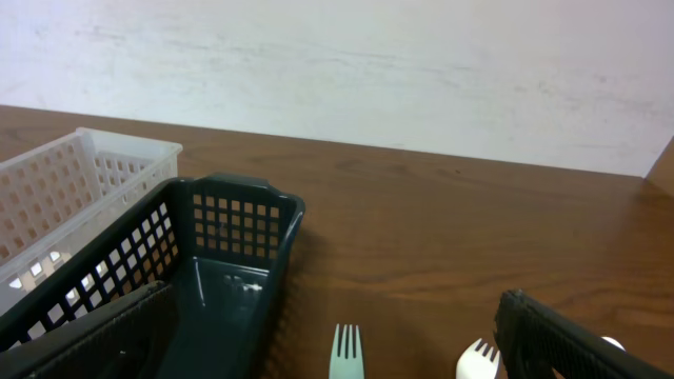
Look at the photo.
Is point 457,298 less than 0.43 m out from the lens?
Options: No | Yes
Yes
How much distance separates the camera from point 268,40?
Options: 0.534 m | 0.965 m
0.534 m
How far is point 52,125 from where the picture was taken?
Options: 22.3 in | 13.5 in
22.3 in
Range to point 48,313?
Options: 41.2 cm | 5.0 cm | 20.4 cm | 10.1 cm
20.4 cm
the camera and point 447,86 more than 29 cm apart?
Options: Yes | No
Yes
